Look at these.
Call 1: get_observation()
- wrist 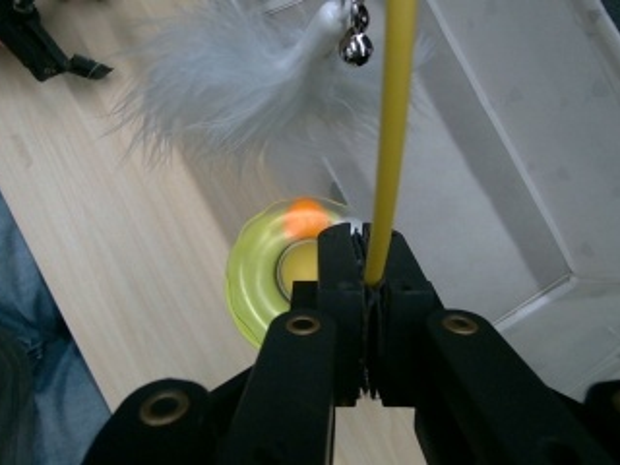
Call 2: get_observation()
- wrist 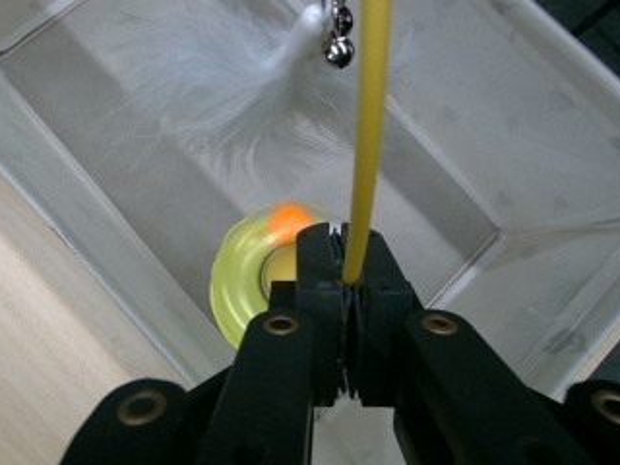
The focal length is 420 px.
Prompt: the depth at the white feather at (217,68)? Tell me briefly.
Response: 405 millimeters, roughly.

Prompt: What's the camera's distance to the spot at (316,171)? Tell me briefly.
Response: About 403 millimeters.

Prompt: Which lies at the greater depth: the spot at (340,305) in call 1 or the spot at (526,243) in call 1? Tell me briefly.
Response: The spot at (526,243) in call 1 is more distant.

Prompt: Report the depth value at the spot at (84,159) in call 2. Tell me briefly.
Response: Its depth is about 380 millimeters.

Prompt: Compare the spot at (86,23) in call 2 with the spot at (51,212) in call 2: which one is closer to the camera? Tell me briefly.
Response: The spot at (51,212) in call 2 is in front.

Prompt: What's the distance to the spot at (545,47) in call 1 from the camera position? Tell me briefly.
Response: Depth: 407 millimeters.

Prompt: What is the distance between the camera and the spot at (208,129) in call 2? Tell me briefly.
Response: Looks like 397 millimeters.

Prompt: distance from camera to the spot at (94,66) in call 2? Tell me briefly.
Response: That's 392 millimeters.

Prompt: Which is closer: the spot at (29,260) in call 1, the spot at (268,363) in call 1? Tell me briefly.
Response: The spot at (268,363) in call 1, it seems.

